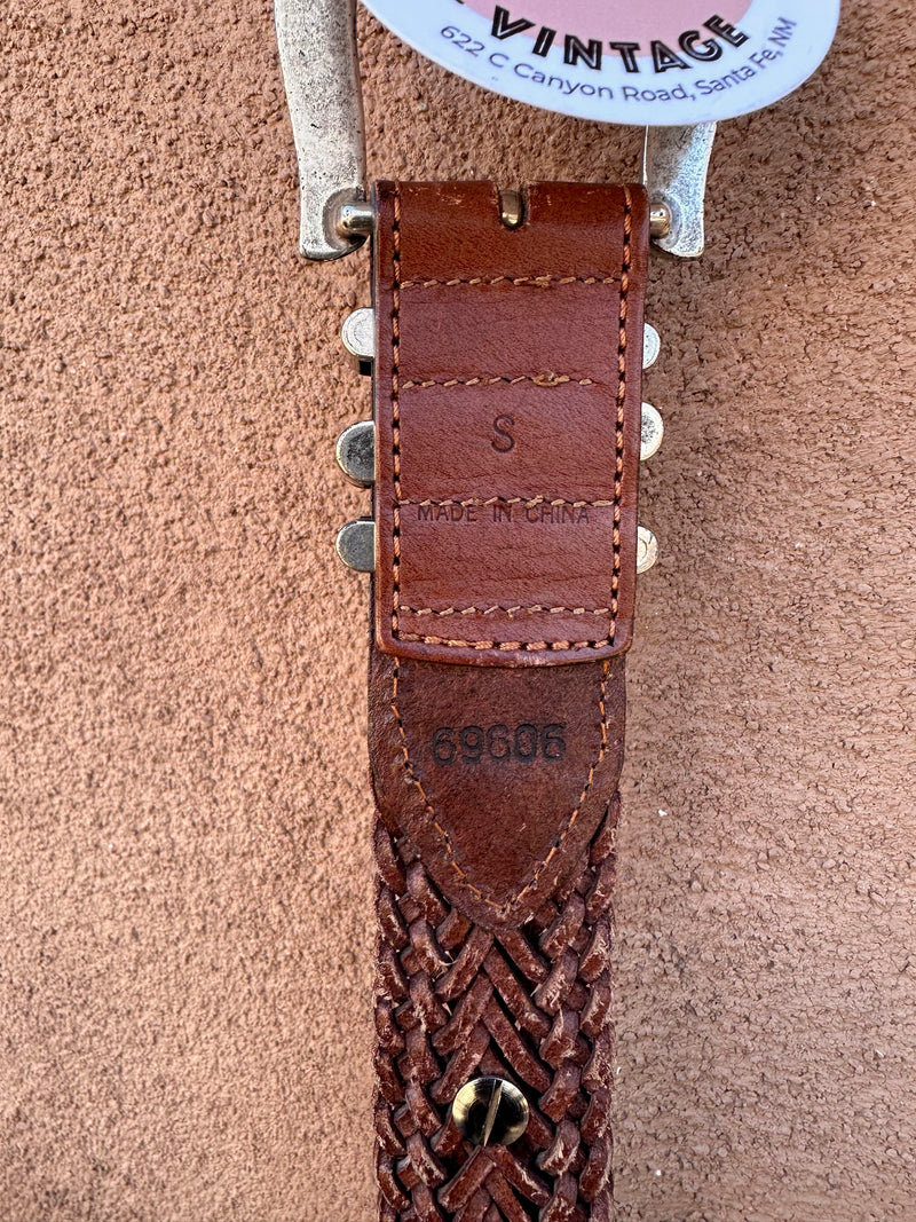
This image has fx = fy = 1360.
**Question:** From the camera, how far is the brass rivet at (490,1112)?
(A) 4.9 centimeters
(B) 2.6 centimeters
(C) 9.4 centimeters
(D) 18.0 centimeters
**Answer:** (D)

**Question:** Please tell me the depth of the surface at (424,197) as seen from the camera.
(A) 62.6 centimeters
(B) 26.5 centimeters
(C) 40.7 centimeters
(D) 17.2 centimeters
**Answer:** (D)

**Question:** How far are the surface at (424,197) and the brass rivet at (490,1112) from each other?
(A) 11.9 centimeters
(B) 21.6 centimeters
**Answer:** (A)

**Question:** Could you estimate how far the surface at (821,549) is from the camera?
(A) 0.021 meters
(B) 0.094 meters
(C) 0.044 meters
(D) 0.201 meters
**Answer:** (D)

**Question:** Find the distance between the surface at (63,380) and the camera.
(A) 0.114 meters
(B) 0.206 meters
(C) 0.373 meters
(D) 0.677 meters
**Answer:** (B)

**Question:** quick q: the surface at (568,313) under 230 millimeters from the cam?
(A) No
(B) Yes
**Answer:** (B)

